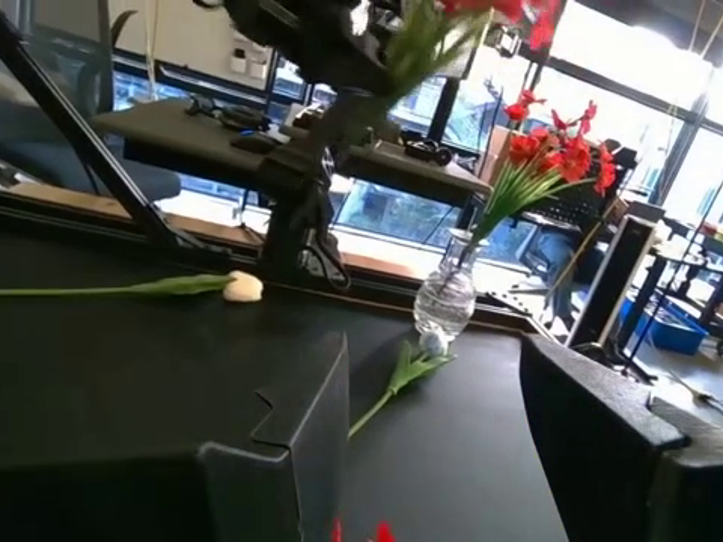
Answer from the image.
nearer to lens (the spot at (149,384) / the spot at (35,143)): The spot at (149,384).
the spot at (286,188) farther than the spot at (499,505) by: 21.6 cm.
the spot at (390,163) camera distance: 102.2 cm.
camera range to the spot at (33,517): 3.8 cm.
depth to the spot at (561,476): 8.4 cm.
